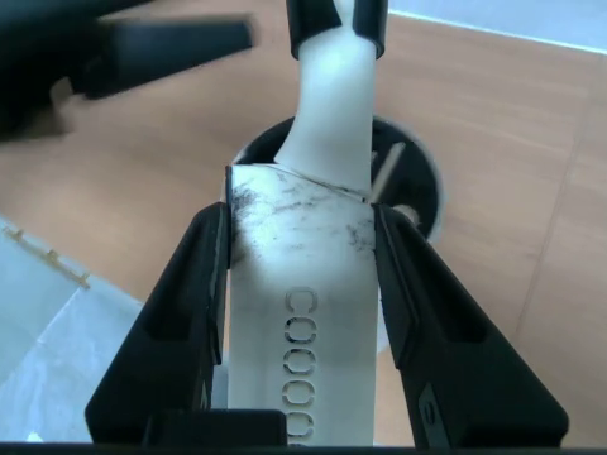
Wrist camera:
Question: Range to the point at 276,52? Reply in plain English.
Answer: The point at 276,52 lies at roughly 71.3 centimeters from the camera.

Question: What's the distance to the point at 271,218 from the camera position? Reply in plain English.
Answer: The point at 271,218 appears at a camera distance of 11.9 centimeters.

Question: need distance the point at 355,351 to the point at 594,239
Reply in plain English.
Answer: Measured in 3D, the distance from the point at 355,351 to the point at 594,239 is 48.0 centimeters.

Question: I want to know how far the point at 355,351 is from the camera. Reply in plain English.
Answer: The z-distance from the camera to the point at 355,351 is 12.4 centimeters.

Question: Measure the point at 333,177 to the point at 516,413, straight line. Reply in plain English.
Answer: Measured in 3D, the distance from the point at 333,177 to the point at 516,413 is 7.4 centimeters.

